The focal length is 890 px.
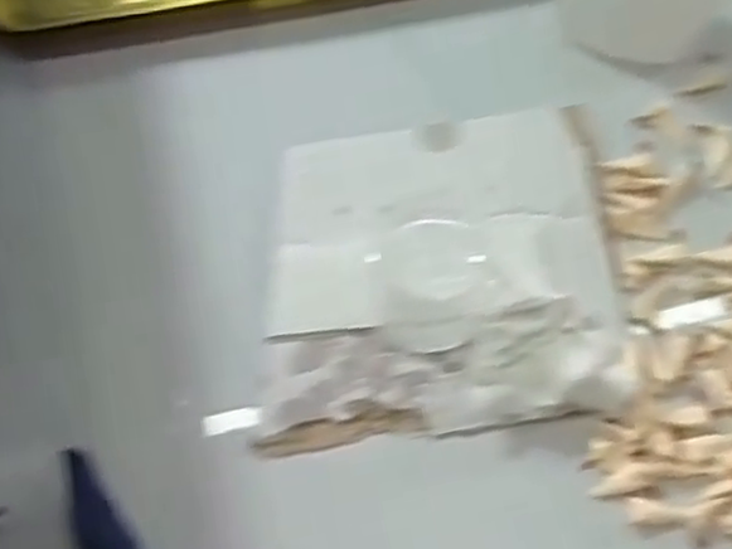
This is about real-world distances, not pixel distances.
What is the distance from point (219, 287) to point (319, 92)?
0.066 metres

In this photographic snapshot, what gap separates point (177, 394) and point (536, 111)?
0.432 ft

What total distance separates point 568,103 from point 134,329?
14.2 cm

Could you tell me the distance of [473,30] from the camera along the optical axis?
26.8 centimetres

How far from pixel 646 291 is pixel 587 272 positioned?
0.017 metres

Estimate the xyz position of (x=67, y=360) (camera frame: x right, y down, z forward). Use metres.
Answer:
(-0.081, 0.023, 0.242)

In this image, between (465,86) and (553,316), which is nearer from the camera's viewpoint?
(553,316)

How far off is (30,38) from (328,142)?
97 millimetres

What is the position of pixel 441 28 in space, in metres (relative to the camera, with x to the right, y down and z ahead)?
(0.023, -0.075, 0.270)

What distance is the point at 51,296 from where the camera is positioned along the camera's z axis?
0.248 metres

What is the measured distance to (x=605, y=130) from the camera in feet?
0.861

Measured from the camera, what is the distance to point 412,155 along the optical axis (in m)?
0.260

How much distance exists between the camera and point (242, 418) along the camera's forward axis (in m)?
0.239

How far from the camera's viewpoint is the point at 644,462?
23.2 cm

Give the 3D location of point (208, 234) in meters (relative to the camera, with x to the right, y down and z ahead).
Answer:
(-0.045, -0.011, 0.255)

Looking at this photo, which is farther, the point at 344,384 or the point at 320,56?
the point at 320,56

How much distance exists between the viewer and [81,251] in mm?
254

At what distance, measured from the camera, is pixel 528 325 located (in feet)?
0.768

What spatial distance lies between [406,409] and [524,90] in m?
0.101

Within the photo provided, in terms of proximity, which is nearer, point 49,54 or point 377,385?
point 377,385

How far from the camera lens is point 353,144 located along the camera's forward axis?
0.261m
